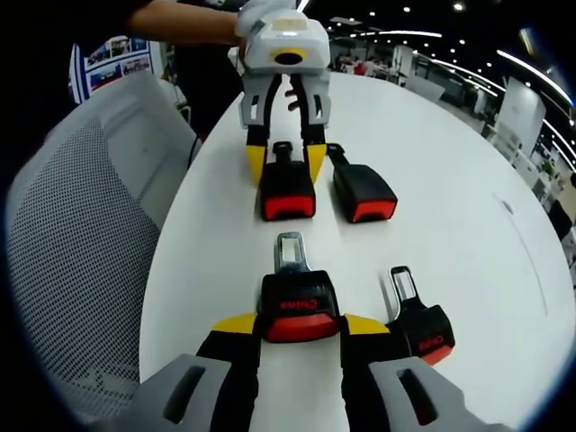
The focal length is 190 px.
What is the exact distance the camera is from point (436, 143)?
1.128 feet

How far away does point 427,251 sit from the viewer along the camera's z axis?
6.49 inches

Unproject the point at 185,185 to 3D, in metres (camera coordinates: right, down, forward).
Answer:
(-0.148, -0.052, 0.231)

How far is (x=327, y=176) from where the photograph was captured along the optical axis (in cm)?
23.4

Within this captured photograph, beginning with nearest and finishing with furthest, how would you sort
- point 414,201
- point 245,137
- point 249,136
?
point 249,136, point 414,201, point 245,137

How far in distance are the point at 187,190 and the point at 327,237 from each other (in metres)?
0.187

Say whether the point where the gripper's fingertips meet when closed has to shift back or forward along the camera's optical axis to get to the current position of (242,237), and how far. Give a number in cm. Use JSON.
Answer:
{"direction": "forward", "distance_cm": 5.3}

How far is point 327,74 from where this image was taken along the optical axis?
0.159 metres

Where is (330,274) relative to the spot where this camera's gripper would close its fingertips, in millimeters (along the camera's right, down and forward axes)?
(27, -19, 29)

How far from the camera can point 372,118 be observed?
39.4 cm

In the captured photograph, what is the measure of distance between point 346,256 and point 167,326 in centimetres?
17.0

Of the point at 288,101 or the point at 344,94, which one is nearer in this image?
the point at 288,101

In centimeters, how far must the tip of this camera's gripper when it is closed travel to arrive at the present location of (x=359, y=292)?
5.3

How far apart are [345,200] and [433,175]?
0.674 ft

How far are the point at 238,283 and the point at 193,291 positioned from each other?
41 mm

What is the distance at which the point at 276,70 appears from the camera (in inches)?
5.78

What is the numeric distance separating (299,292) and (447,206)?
245mm

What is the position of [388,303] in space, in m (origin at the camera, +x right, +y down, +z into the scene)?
(0.078, 0.066, 0.136)

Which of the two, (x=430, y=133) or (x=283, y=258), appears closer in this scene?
(x=283, y=258)

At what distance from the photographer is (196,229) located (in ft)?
0.604

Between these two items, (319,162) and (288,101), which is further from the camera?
(288,101)

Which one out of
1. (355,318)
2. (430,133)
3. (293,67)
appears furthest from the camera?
(430,133)

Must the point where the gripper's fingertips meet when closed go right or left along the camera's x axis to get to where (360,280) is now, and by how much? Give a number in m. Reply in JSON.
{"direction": "right", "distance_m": 0.052}

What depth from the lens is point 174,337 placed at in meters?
0.114

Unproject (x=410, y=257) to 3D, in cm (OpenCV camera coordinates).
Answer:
(11.5, 3.3, 16.1)

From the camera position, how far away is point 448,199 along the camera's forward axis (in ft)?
0.714

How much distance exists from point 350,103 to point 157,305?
0.629 meters
